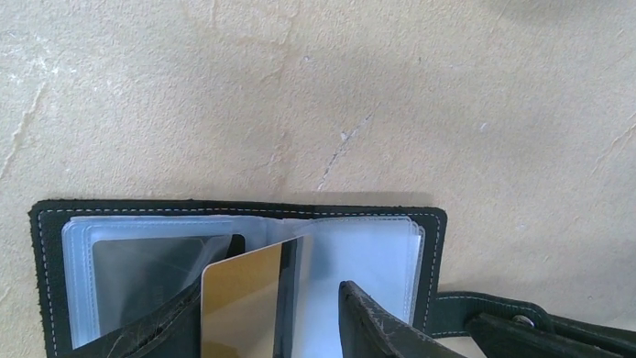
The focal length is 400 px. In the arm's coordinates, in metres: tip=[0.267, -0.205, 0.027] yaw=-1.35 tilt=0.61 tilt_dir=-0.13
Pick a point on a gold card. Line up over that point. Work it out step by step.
Gold card: at (240, 349)
Going straight down, the gripper lands at: (274, 290)
Error right in the image: about -0.015 m
Error up in the image: about -0.012 m
Image right, in the arm's axes = (cos(yaw), sin(yaw)) = (cos(-1.35), sin(-1.35)) = (0.219, -0.976)
Image up, in the arm's axes = (-sin(yaw), cos(yaw)) = (0.976, 0.219)
Move = error right * image right + error up * image up = -0.015 * (0.219, -0.976) + (-0.012) * (0.976, 0.219) = (-0.015, 0.012) m
New position = tip + move = (0.267, -0.205) + (-0.015, 0.012) = (0.252, -0.193) m
Length of the move = sqrt((-0.015)^2 + 0.012^2) = 0.019 m
Lined up already (within 0.02 m)? 0.019 < 0.02, so yes
